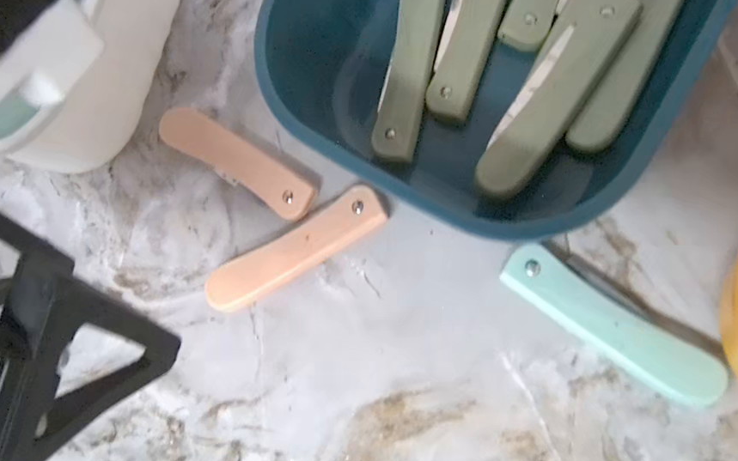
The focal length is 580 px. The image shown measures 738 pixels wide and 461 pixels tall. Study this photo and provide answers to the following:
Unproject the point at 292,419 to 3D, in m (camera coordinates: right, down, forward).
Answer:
(-0.036, 0.085, 0.274)

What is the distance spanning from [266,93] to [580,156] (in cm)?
13.8

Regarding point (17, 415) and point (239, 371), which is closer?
point (17, 415)

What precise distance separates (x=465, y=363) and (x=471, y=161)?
8.7cm

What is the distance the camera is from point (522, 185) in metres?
0.249

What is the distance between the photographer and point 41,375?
0.551 feet

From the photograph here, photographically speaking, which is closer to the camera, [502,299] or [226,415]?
[502,299]

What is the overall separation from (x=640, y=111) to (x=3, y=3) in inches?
9.20

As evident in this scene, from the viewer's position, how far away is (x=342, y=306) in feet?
0.915

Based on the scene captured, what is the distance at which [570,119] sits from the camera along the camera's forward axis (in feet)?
0.810

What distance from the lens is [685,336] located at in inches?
9.22

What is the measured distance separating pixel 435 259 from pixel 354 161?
0.072 meters

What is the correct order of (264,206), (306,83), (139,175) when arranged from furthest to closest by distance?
1. (139,175)
2. (264,206)
3. (306,83)

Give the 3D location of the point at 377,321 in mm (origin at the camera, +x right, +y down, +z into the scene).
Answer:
(4, 41, 272)

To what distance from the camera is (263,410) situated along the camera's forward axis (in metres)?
0.279

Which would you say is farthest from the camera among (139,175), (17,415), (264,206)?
(139,175)

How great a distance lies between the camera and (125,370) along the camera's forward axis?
21.5 centimetres

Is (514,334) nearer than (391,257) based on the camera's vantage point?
Yes

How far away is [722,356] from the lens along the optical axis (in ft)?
0.750

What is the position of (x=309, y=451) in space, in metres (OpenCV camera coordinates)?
(-0.028, 0.098, 0.268)

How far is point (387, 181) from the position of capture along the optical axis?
21.6 cm

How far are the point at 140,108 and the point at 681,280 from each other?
28.3 cm

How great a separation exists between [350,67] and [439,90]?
0.162ft
